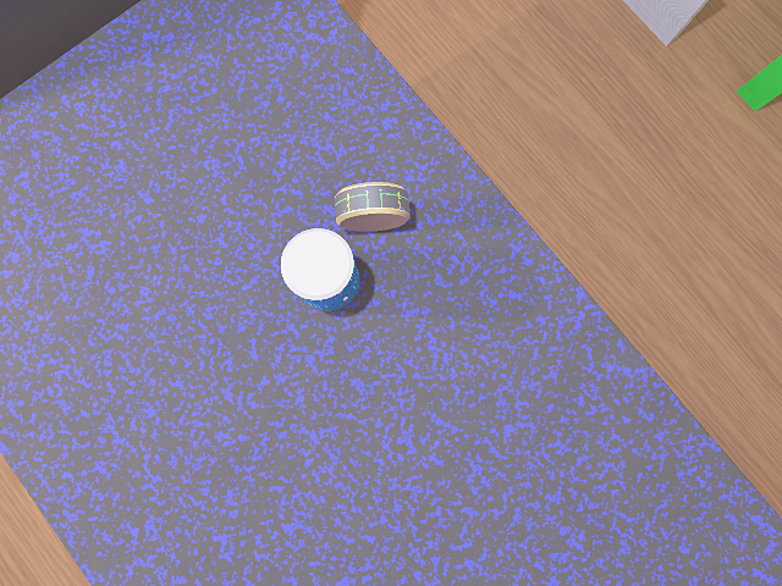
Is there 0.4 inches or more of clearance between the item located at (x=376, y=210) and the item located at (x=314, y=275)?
Yep
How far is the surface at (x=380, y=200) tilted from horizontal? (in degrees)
14
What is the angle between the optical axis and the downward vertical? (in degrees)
8
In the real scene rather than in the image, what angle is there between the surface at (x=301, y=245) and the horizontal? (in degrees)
1
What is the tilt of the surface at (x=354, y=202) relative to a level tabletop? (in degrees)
25
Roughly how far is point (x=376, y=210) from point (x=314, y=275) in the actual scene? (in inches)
4.0
